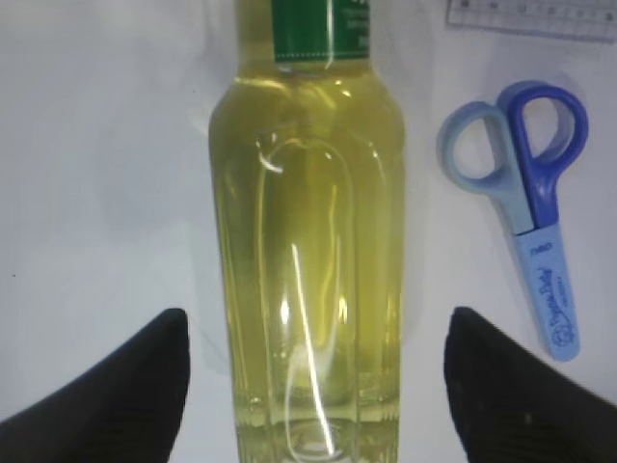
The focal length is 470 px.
How should I move — left/right, up/down — so the gripper aims at the bottle near 307,132? Reply in plain English. Move the gripper 0.3 cm to the left and 4.7 cm up.
Looking at this frame, how far are the fingertips from the blue scissors near 522,183? Reply in plain English. Looks like 11.4 cm.
What's the camera's distance to the bottle near 307,132? Reply in plain English. Estimated at 13.3 cm.
